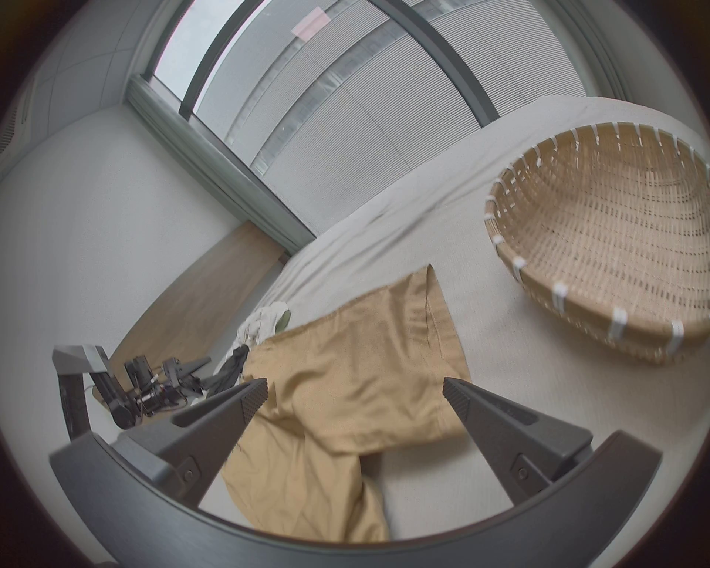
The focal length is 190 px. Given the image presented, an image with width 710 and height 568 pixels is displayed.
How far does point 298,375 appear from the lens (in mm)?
222

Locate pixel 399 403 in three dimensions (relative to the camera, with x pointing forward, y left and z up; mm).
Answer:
(135, -35, -94)

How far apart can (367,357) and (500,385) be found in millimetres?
125

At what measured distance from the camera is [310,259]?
3.054 feet

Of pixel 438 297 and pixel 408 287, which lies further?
pixel 408 287

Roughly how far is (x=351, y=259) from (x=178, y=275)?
1084 millimetres

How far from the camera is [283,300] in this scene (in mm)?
752

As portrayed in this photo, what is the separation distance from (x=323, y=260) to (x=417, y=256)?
0.470 metres

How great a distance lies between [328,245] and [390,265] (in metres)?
0.569

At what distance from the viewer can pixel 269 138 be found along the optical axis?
1022mm

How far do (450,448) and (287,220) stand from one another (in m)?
1.443

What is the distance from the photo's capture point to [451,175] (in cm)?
46.7

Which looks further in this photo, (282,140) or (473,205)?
(282,140)

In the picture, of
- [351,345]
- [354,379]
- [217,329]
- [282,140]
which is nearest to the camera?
[354,379]

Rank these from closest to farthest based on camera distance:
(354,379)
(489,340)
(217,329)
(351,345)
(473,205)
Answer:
(489,340) < (354,379) < (351,345) < (473,205) < (217,329)

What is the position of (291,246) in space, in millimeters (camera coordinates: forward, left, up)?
(1434, 491, 299)

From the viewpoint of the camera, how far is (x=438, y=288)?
23.5 cm

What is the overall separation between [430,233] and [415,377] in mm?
278

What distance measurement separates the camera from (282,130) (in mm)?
977

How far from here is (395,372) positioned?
15.4 cm

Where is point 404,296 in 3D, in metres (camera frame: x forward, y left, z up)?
(0.253, -0.067, -0.015)

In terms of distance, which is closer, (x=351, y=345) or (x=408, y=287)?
(x=351, y=345)

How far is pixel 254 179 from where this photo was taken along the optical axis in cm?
120.0
